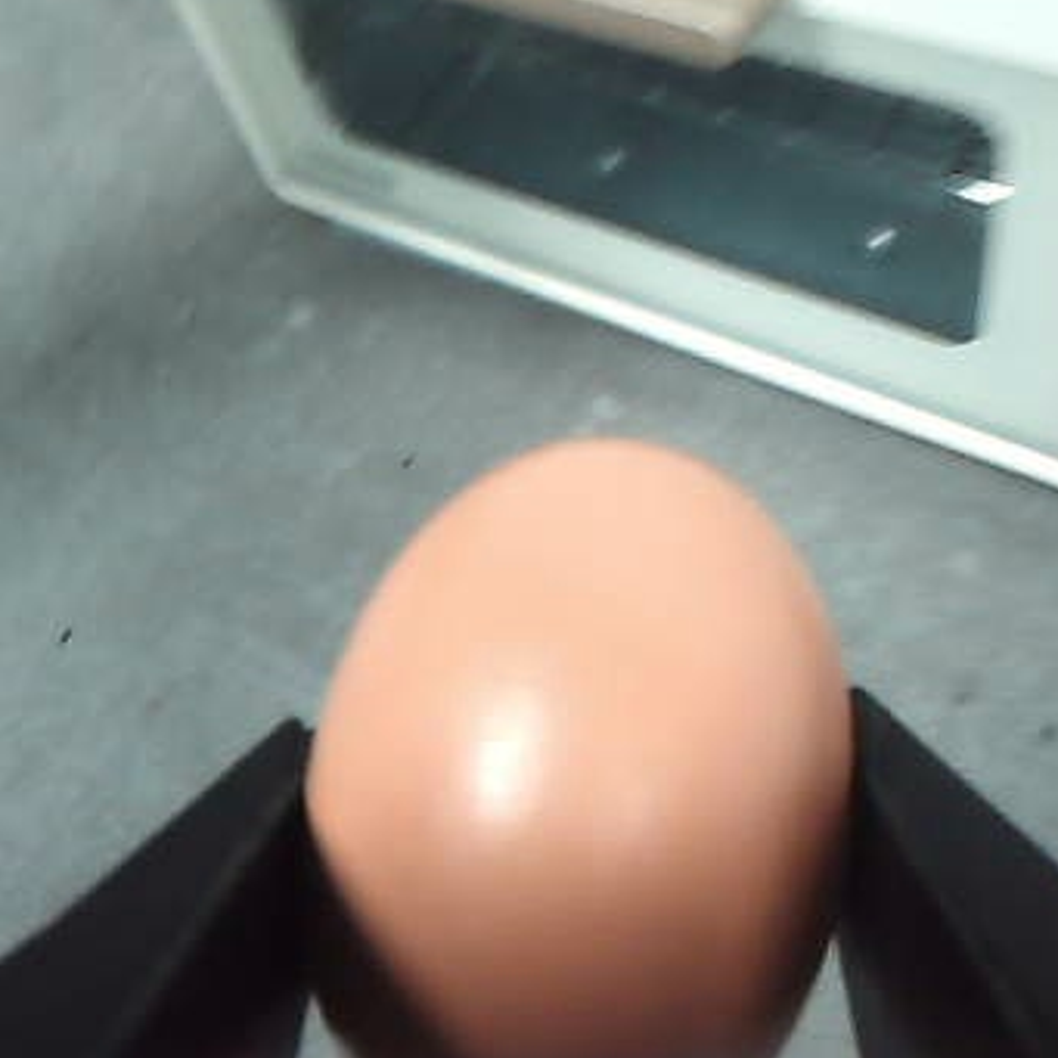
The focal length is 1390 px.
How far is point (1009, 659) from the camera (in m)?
0.394
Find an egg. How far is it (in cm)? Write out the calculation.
Pixel: (581, 767)
Edge pixels: (308, 800), (845, 800)
Size in the image = 845 - 308 = 537 px
Actual size: about 3.9 cm
Depth = focal length * actual size / size in the image = 1390 * 3.9 / 537 = 10.1 cm
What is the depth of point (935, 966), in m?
0.087
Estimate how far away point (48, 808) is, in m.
0.419
